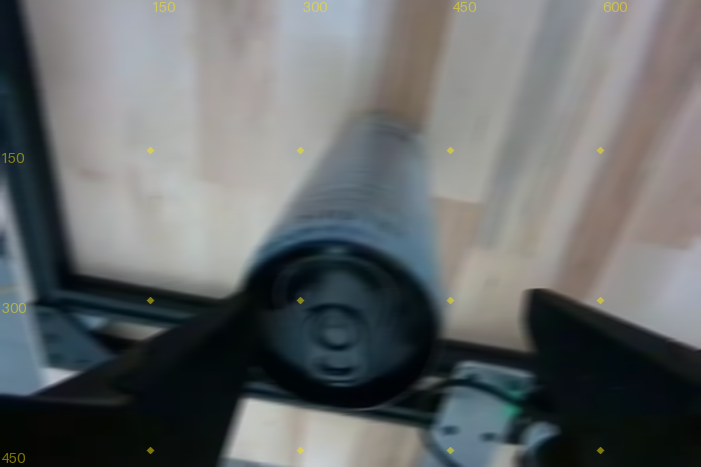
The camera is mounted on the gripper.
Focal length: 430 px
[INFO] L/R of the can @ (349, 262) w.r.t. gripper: left
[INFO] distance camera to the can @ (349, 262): 10 cm
